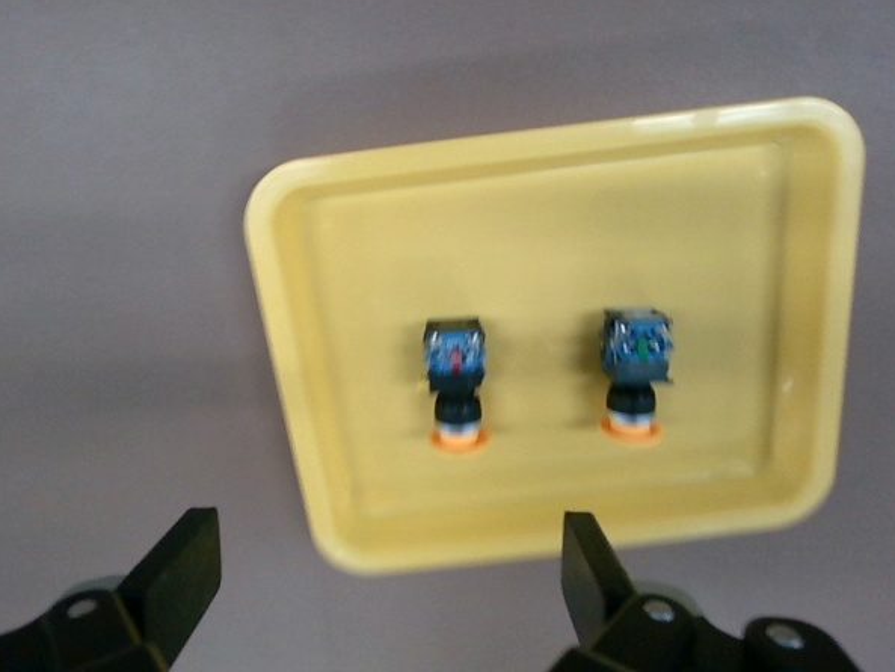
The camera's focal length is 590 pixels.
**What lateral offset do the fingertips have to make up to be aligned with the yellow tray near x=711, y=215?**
right by 6.9 inches

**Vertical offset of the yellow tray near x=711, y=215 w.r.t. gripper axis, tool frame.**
up by 3.8 inches

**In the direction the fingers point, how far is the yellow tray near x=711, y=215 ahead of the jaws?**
approximately 7.5 inches

